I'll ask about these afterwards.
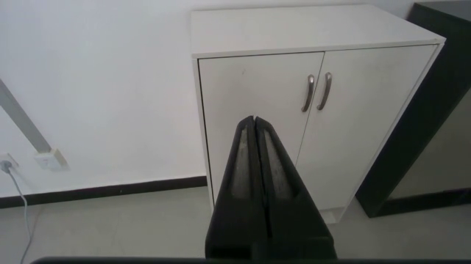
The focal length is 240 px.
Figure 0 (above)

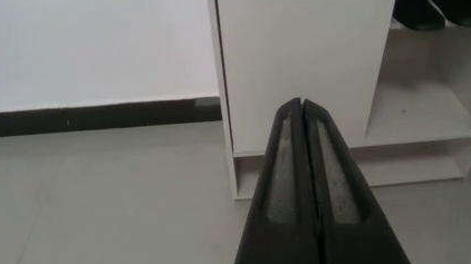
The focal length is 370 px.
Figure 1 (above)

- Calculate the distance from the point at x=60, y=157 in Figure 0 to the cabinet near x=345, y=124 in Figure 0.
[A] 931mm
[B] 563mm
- A
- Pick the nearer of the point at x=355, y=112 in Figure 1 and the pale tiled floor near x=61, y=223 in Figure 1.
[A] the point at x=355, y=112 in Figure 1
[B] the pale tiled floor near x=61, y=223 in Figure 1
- A
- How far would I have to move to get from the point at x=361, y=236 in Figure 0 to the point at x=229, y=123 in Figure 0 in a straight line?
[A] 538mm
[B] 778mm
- B
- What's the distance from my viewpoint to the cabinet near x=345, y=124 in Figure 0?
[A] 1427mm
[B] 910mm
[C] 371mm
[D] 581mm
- D
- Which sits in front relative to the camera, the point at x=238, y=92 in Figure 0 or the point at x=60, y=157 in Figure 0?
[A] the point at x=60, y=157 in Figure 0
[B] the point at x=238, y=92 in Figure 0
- B
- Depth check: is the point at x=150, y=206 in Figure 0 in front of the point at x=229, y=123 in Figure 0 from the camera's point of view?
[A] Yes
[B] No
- B
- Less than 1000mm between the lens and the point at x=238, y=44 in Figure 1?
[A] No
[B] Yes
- B
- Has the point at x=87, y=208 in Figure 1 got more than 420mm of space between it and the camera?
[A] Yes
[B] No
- A
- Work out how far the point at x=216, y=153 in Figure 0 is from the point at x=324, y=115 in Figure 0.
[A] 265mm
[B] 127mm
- A
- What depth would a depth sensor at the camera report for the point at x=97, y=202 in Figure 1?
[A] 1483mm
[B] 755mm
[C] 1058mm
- B
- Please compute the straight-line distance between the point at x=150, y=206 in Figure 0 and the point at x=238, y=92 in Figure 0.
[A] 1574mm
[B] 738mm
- B
